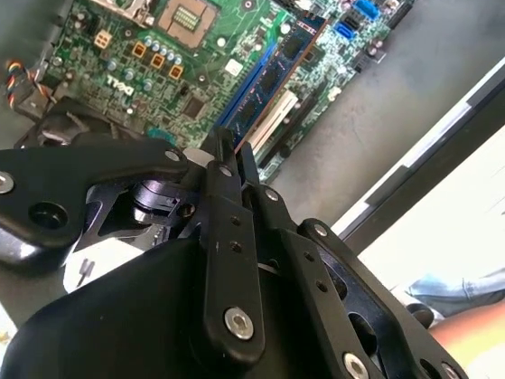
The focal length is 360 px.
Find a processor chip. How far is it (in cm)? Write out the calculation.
Position in the image: (186, 19)
Edge pixels: (166, 5), (207, 29)
Span in the image = √((207 − 166)² + (29 − 5)²) = 48 px
Real span ≈ 4.0 cm
Depth = focal length × real span ÷ span in the image = 360 × 4.0 ÷ 48 = 30.0 cm
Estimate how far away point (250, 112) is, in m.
0.152
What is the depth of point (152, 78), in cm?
33.1
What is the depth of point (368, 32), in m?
0.314
